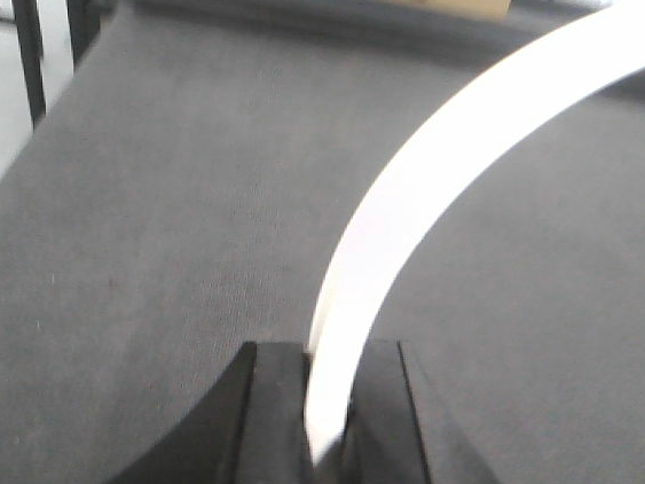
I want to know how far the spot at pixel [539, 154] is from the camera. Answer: About 702 millimeters.
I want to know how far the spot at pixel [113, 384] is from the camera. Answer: About 384 millimeters.
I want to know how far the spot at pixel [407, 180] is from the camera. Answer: About 89 millimeters.
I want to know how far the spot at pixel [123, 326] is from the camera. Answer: About 418 millimeters.
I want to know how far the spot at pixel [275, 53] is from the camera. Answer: About 762 millimeters.
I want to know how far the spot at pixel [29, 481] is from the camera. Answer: About 334 millimeters.
